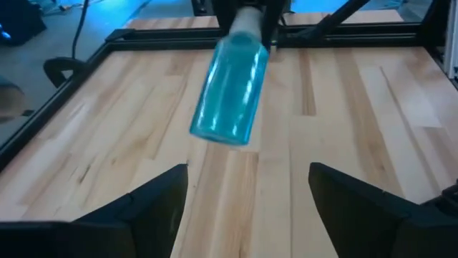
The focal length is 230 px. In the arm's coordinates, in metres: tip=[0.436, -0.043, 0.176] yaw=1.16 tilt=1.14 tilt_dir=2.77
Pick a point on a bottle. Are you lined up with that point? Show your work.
Bottle: pixel (222, 124)
Going straight down, the gripper lands: below the image
Offset right in the image ≈ -0.014 m
Offset up in the image ≈ 0.030 m
Image right, in the arm's axes = (cos(yaw), sin(yaw)) = (cos(1.16), sin(1.16)) = (0.399, 0.917)
Image up, in the arm's axes = (-sin(yaw), cos(yaw)) = (-0.917, 0.399)
Move = offset right × image right + offset up × image up = -0.014 × (0.399, 0.917) + 0.030 × (-0.917, 0.399) = (-0.033, -0.001) m
Target = tip + move = (0.436, -0.043) + (-0.033, -0.001) = (0.403, -0.044) m
Length of the move = √((-0.033)² + (-0.001)²) = 0.033 m
Lined up (within 0.02 m)? 0.033 ≥ 0.02, so no
